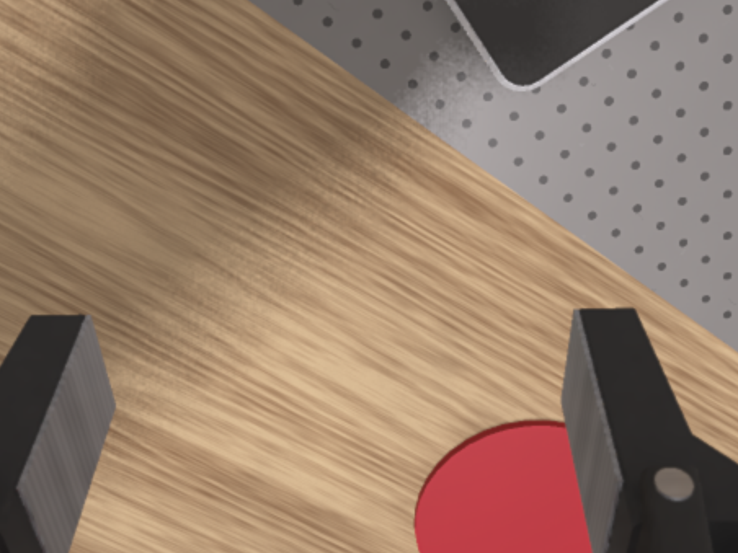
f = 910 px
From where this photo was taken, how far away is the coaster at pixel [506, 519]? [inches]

13.7 inches

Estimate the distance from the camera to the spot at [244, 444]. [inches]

13.1 inches

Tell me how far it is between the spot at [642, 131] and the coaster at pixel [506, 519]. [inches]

6.1 inches

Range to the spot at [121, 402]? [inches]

12.8 inches

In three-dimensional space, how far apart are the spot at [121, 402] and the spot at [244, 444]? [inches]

1.8 inches

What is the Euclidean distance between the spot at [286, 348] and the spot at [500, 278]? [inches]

3.1 inches

